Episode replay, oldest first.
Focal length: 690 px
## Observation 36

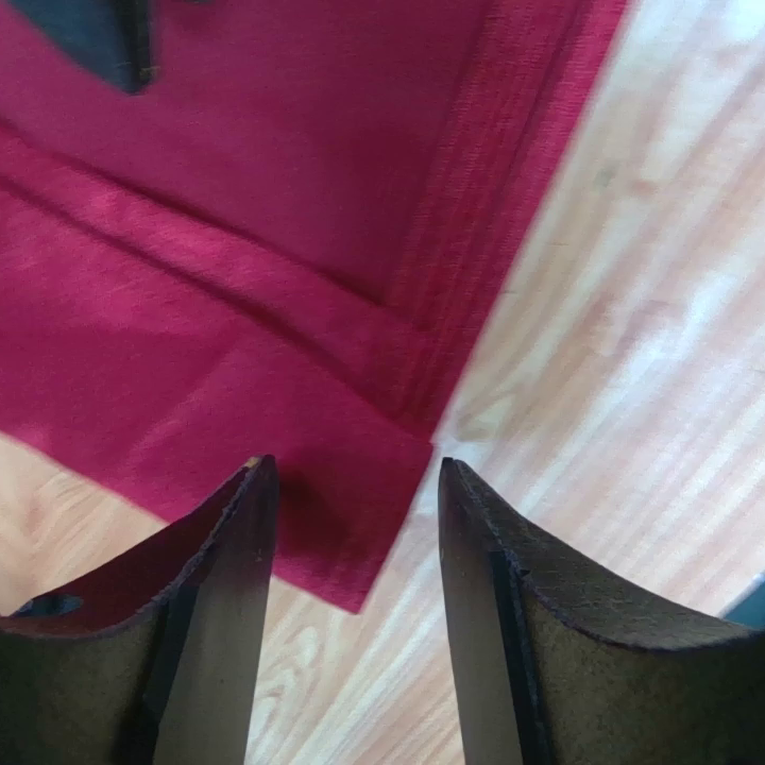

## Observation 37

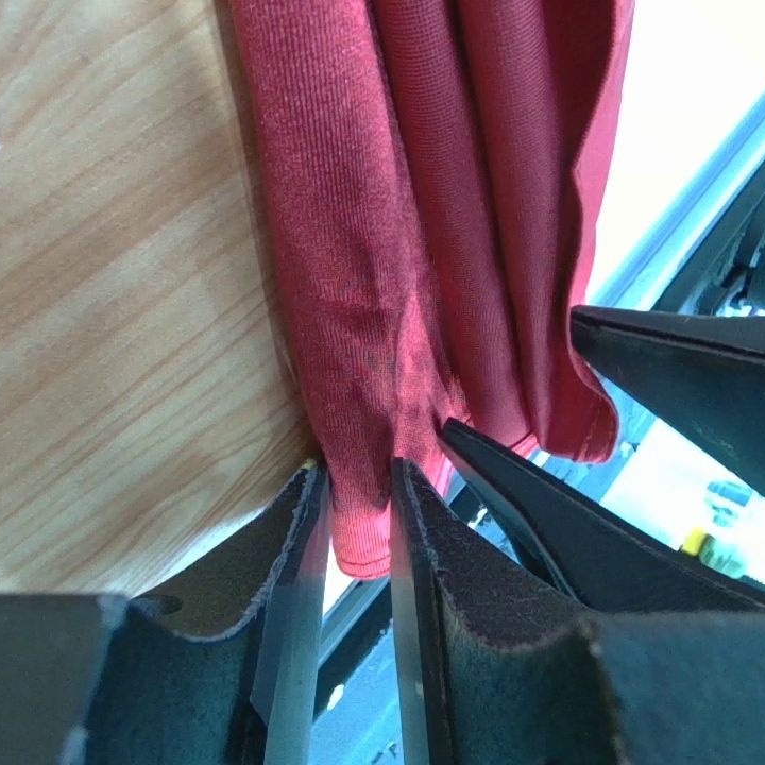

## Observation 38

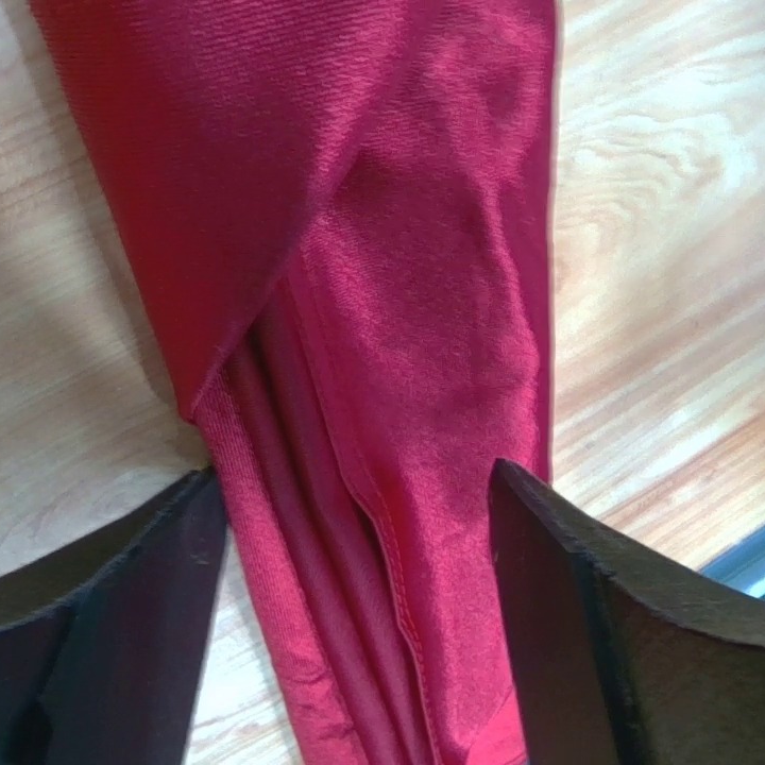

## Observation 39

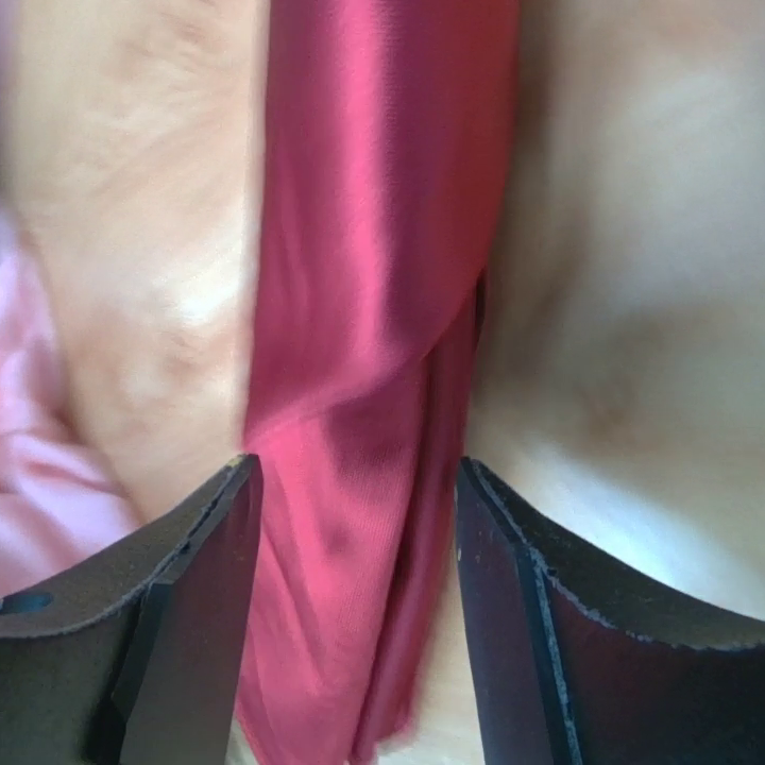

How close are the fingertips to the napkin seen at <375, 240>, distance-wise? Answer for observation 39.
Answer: 50 mm
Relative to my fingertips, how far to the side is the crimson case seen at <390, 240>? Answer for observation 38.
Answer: 6 mm right
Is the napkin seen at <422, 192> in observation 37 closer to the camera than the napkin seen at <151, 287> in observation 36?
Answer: yes
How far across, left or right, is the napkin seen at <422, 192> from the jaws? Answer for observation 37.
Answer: 12 mm right
